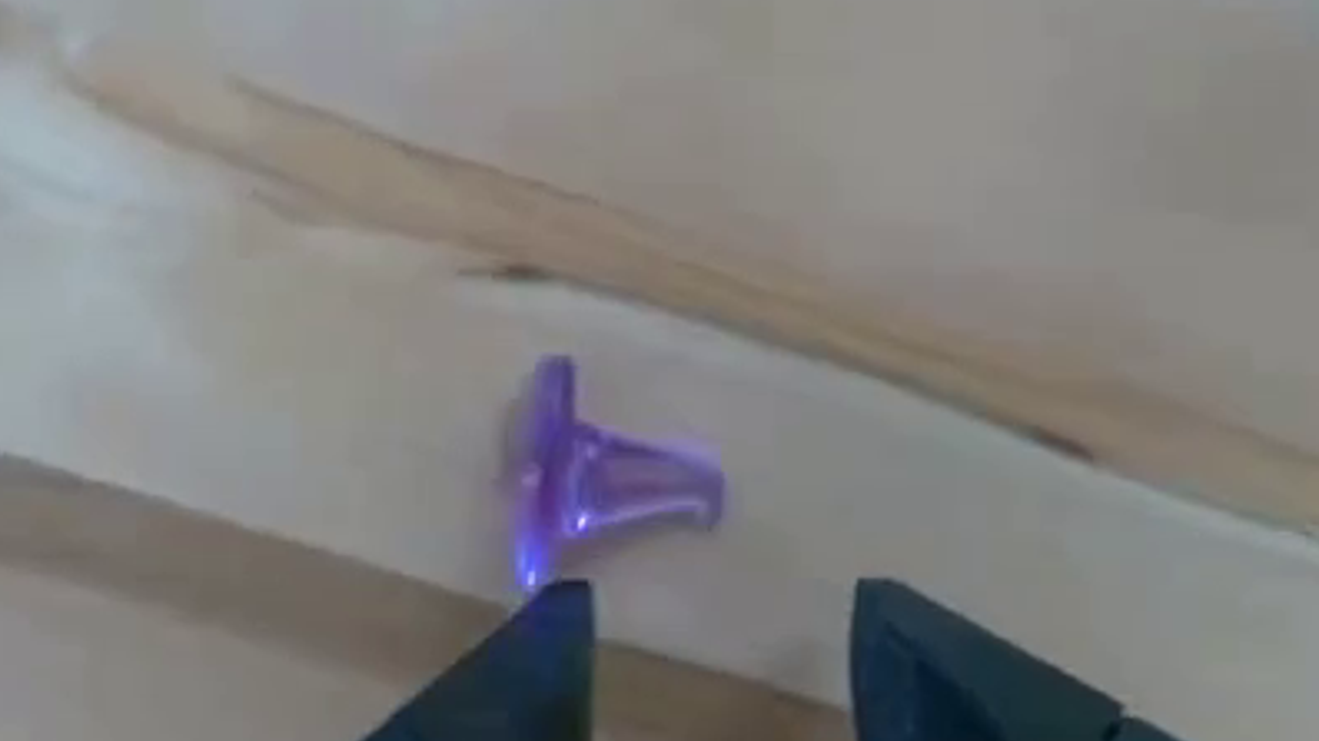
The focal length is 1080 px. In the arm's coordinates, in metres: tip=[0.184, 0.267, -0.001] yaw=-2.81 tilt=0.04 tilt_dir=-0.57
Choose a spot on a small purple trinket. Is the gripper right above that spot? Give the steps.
Small purple trinket: pixel (603, 483)
Spot straight below the gripper: (731, 583)
Gap right in the picture ≈ -0.014 m
Gap up in the picture ≈ 0.011 m
Picture right, in the arm's axes = (cos(yaw), sin(yaw)) = (cos(-2.81), sin(-2.81)) = (-0.946, -0.326)
Picture up, in the arm's axes = (-sin(yaw), cos(yaw)) = (0.326, -0.946)
Move = gap right × picture right + gap up × picture up = -0.014 × (-0.946, -0.326) + 0.011 × (0.326, -0.946) = (0.017, -0.006) m
New position = tip + move = (0.184, 0.267) + (0.017, -0.006) = (0.201, 0.261) m
Distance to move = √(0.017² + (-0.006)²) = 0.018 m
Lined up (within 0.02 m)? 0.018 < 0.02, so yes
